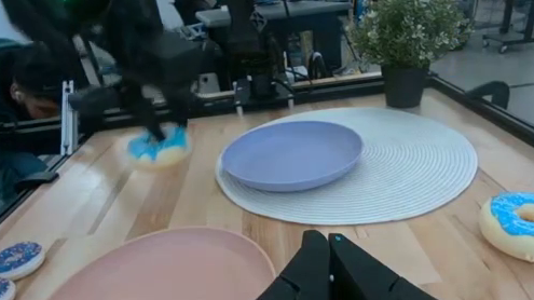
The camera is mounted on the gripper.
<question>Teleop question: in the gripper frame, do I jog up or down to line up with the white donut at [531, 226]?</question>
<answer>down</answer>
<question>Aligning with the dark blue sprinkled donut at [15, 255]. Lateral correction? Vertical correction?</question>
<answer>11.9 inches left / 5.5 inches down</answer>
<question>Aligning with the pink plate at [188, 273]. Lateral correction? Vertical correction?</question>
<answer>4.3 inches left / 5.3 inches down</answer>
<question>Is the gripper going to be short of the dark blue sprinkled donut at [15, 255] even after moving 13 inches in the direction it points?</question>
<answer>no</answer>
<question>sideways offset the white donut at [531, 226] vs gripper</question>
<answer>7.7 inches right</answer>
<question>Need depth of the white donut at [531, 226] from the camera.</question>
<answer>11.8 inches</answer>
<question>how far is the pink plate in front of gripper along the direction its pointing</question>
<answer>7.2 inches</answer>
